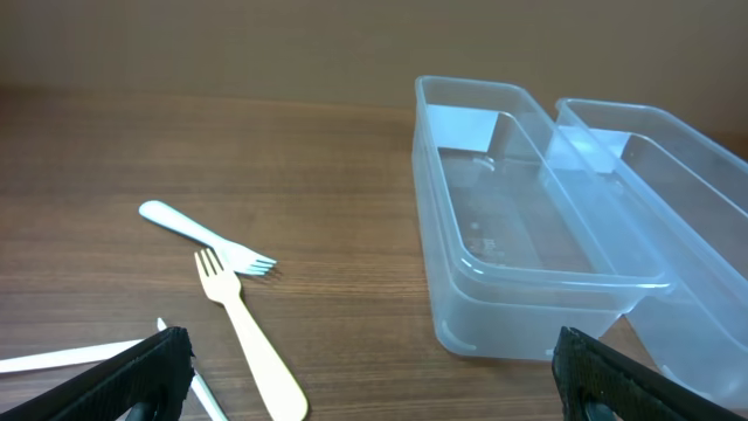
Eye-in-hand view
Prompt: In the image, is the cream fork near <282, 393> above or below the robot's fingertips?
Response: The cream fork near <282, 393> appears below the robot's fingertips in the image.

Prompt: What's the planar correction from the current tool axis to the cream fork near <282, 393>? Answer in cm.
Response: The in-plane displacement from the gripper axis to the cream fork near <282, 393> amounts to 5.8 centimeters left and 13.5 centimeters down.

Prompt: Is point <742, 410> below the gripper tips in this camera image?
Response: Yes.

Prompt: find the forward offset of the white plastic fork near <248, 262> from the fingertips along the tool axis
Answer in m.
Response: Approximately 0.197 meters.

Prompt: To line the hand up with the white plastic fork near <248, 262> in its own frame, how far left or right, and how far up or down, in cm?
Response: Move the gripper 10.6 centimeters left and 10.7 centimeters down.

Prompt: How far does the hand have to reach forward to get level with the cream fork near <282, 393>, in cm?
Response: About 9.2 centimeters.

